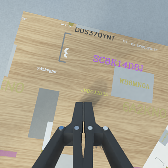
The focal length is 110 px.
Q: If I'm looking through this camera, how far away is pixel (62,66)? A rough figure will do. Don't use digits.
A: Two hundred seventy-seven millimetres.
Q: is pixel (122,109) more distant from the lens than pixel (162,38)
A: No.
Q: how far away is pixel (51,125) from the camera in this shot
A rough figure will do. Don't use digits.
A: Two hundred fifty-four millimetres.
Q: How far back from the lens is pixel (58,64)? A rough figure will do. Don't use digits.
A: Two hundred seventy-six millimetres.
